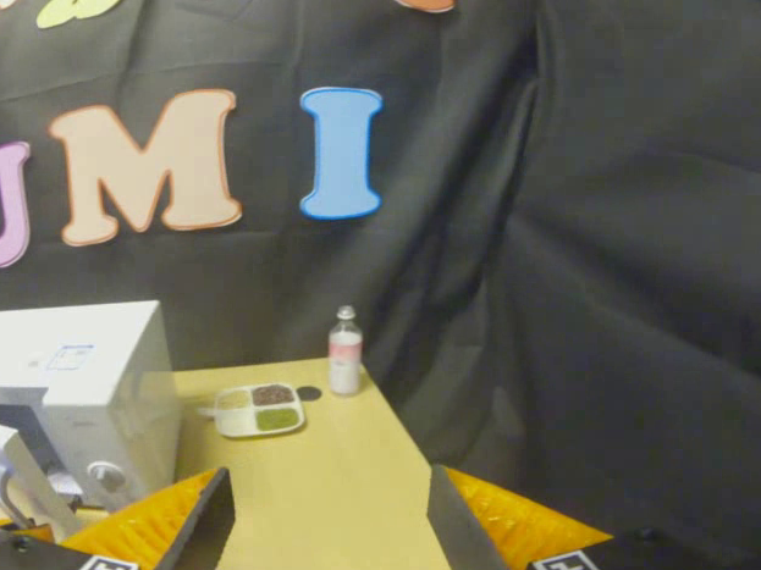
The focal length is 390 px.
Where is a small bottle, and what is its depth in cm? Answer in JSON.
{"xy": [345, 350], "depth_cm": 72.4}
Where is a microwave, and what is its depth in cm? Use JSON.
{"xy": [73, 388], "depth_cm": 34.0}
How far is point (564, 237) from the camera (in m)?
0.69
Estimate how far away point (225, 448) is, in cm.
61.0
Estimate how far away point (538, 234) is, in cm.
76.1
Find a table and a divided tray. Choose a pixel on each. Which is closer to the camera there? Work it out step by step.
Table: at (331, 521), depth ≈ 46.3 cm
Divided tray: at (259, 409), depth ≈ 70.3 cm
Compare the depths: 46.3 < 70.3
Closer to the camera: table
